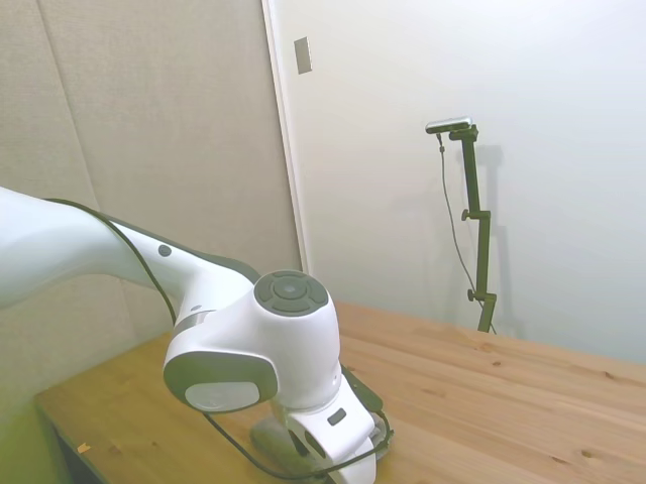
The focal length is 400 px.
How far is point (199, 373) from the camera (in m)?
0.363
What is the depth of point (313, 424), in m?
0.418
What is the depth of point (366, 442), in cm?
43.3
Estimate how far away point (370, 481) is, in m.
0.444
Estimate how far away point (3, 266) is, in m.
0.302
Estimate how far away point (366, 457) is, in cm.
42.8
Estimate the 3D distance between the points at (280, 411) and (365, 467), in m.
0.109
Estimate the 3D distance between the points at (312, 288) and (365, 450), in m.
0.194
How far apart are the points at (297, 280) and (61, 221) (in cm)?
21.8
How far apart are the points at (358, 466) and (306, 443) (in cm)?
9.6
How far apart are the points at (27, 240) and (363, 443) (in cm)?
37.3
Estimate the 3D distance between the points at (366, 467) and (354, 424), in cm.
5.3
